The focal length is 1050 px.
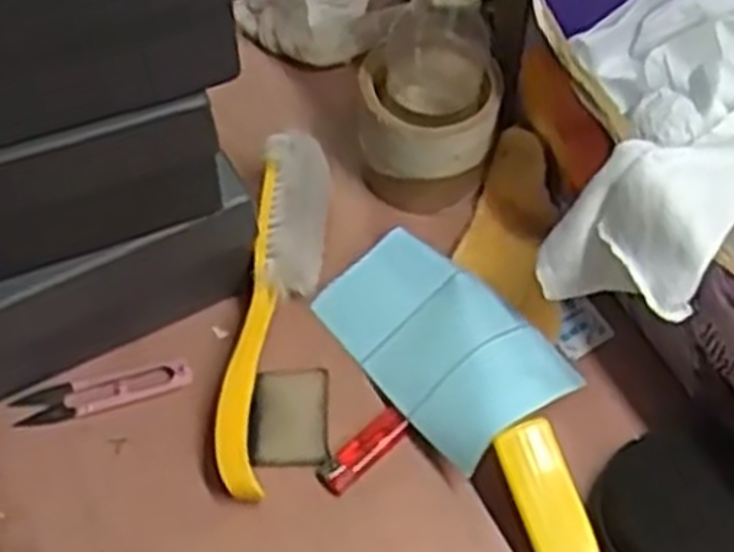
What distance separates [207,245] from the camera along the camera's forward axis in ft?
1.995

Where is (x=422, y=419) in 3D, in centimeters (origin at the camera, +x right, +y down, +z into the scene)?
(3.1, 8.2, 60.0)

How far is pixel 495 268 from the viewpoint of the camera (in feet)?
2.171

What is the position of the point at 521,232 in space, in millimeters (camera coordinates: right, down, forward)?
(98, -27, 664)

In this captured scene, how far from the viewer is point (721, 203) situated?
518 mm

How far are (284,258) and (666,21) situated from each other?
27.6 centimetres

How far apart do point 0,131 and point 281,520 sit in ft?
0.841

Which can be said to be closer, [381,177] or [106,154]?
[106,154]

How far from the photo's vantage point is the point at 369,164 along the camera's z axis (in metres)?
0.699

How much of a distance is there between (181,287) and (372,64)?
0.615 ft

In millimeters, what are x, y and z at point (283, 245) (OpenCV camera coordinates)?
(-52, -19, 654)

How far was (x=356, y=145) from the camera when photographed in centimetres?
71.3

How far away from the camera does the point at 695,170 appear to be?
529mm

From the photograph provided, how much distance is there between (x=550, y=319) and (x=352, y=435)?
143mm

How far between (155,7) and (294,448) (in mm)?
268

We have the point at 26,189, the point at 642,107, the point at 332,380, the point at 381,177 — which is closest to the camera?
the point at 26,189

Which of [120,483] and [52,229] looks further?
[120,483]

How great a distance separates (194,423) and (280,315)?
8.7 centimetres

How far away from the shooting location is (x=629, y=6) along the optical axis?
638mm

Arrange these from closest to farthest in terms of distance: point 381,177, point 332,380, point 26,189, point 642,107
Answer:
1. point 26,189
2. point 642,107
3. point 332,380
4. point 381,177

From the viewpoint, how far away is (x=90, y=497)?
0.593 m

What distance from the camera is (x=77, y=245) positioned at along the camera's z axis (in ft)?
1.859
